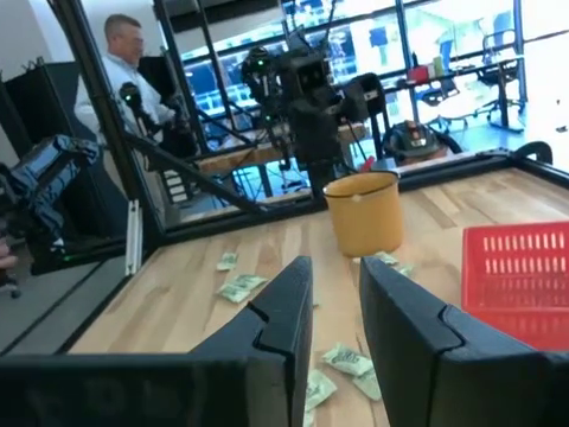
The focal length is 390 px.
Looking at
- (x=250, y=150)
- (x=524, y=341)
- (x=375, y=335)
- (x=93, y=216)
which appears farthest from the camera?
(x=93, y=216)

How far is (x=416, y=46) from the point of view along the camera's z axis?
4.17 meters

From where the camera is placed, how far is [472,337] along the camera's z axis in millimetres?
60

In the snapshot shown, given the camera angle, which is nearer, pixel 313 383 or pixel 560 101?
pixel 313 383

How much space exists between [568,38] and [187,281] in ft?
15.92

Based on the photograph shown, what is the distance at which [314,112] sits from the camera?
549mm

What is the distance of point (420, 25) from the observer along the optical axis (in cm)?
410.5

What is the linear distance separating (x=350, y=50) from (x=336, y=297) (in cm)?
433.3

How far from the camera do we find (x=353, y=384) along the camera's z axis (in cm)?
32.2

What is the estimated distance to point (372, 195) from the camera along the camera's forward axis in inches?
20.04

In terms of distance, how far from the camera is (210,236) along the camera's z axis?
79.8cm

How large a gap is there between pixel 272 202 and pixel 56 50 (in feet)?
12.32

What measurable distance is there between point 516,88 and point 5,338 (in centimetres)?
509.4

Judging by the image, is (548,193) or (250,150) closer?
(548,193)

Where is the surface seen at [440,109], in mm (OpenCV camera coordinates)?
(1762, -1173, 4260)

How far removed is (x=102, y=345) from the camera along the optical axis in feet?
1.62

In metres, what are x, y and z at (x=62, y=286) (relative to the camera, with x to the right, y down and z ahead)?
(-1.818, 0.597, 3.262)

